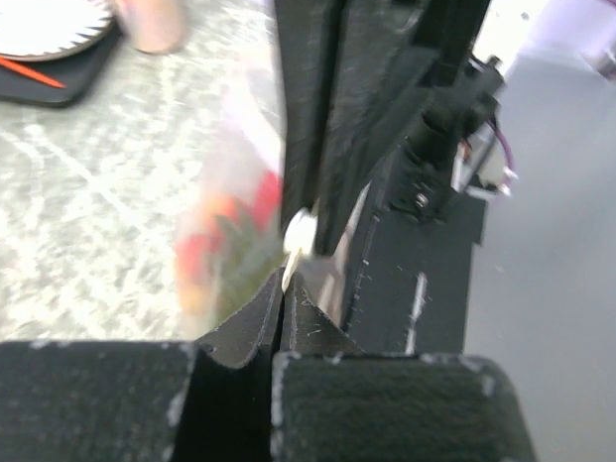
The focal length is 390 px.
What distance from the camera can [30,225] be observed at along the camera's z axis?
427 mm

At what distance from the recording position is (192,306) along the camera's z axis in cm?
39.3

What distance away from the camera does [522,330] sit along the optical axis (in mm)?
395

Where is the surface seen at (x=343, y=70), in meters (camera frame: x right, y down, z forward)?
(0.010, -0.043, 0.104)

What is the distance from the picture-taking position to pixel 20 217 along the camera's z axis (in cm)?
43.1

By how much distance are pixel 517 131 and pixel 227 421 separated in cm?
58.6

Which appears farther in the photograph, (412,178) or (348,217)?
(412,178)

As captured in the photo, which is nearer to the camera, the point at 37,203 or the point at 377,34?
the point at 377,34

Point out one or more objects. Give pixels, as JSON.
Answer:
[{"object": "food", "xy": [222, 246]}, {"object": "zipper", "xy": [289, 267]}]

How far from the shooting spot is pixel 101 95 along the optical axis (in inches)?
20.80

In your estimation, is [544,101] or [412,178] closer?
[412,178]

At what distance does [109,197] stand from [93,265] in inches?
3.40

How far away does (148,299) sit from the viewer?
39.4 centimetres

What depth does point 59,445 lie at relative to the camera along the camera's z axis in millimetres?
29

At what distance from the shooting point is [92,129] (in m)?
0.499

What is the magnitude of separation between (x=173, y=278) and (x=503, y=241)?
0.370 metres

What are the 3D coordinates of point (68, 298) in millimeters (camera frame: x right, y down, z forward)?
(-244, 69, 390)

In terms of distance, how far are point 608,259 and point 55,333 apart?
0.599 meters
